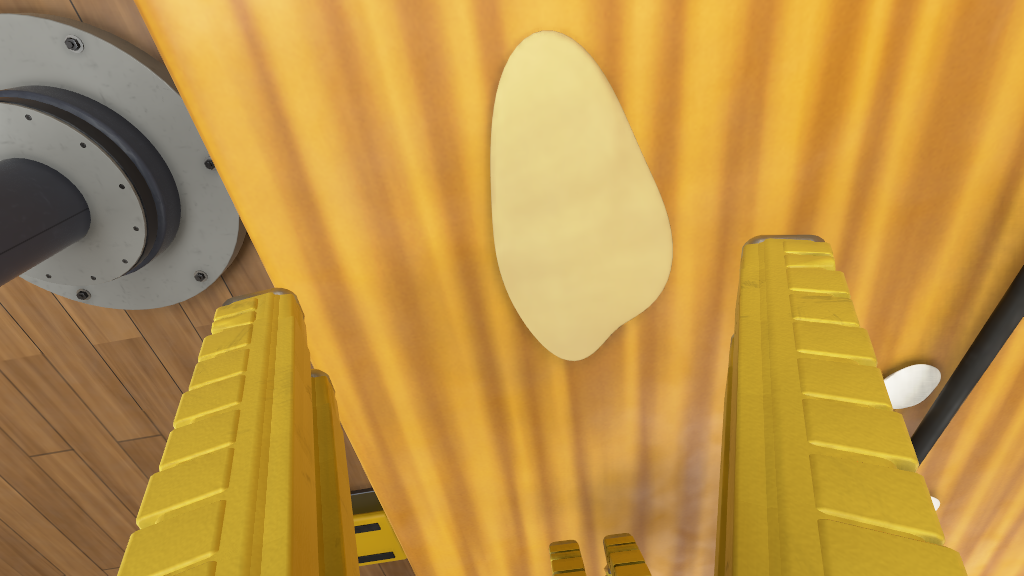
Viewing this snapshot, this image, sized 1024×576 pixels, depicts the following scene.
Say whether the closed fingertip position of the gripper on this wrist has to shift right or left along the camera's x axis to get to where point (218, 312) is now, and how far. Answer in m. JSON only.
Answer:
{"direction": "left", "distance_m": 0.079}

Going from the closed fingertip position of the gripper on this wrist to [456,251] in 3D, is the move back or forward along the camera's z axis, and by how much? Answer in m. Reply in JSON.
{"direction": "forward", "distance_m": 0.071}

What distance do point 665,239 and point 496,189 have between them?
3.15 inches

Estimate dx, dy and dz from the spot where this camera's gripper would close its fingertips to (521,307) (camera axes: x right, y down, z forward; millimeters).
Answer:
(2, -2, 80)

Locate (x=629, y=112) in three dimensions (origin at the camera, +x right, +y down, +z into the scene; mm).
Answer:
(46, -69, 191)

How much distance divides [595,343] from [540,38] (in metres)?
0.137

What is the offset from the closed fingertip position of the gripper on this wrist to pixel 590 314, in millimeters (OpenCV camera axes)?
(35, 2, 84)

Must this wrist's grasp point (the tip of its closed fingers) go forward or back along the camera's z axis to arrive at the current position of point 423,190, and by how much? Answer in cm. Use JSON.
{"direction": "forward", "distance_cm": 5.6}

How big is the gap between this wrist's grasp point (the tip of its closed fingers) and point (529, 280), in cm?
7.4

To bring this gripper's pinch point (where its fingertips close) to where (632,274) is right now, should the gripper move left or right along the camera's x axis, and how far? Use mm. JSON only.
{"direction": "right", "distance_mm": 53}

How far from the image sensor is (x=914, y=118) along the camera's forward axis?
0.650ft

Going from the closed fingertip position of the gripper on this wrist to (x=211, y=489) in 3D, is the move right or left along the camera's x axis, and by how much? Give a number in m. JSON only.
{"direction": "left", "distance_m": 0.050}

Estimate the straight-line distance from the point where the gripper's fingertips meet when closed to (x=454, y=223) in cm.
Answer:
8.0

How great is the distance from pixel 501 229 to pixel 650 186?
6.6 cm

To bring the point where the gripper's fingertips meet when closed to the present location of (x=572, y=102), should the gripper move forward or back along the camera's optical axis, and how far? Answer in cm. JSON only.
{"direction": "forward", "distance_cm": 3.7}

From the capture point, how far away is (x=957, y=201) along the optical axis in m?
0.218

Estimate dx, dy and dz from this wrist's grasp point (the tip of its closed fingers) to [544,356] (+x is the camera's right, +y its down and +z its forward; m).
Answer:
(0.014, 0.024, 0.104)

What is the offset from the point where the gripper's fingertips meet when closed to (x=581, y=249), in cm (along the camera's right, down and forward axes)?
(2.8, -2.8, 6.7)

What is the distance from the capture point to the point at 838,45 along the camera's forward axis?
183 mm

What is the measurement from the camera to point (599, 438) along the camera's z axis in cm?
28.4
